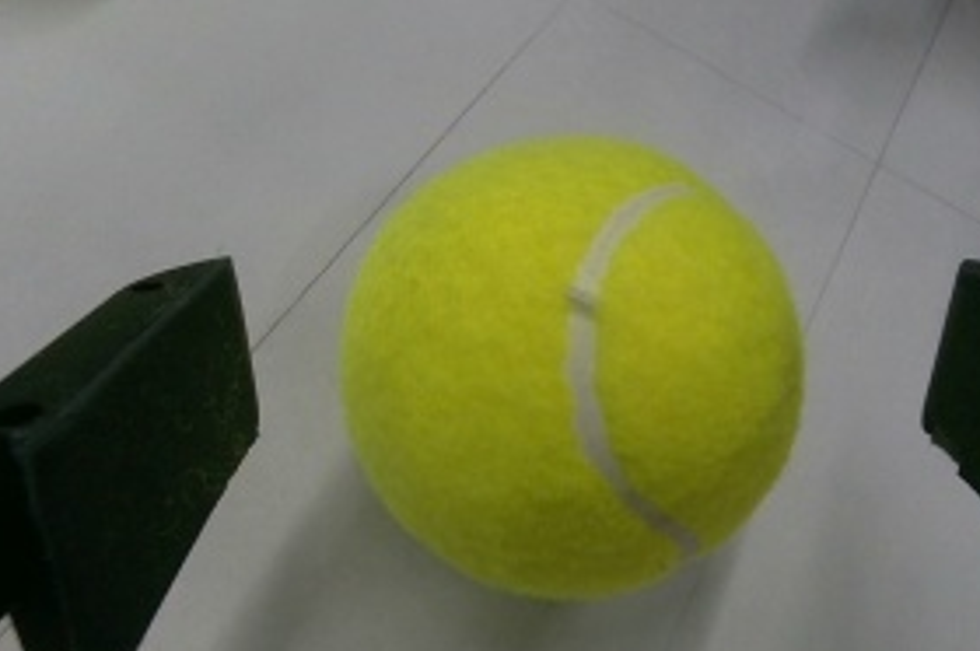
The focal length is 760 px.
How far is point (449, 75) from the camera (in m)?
0.181
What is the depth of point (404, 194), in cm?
16.3
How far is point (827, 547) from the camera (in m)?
0.148
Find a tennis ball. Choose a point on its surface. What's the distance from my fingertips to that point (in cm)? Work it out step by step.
Where the fingertips would meet: at (575, 327), depth ≈ 10.8 cm
Tennis ball: at (572, 334), depth ≈ 8.4 cm
Forward = object depth - fingertip depth = 8.4 - 10.8 = -2.4 cm
Right of the fingertips ≈ -0.1 cm
Down from the fingertips ≈ 0.2 cm
Straight-line distance = √(forward² + right² + down²) = √((-2.4)² + (-0.1)² + 0.2²) = 2.4 cm
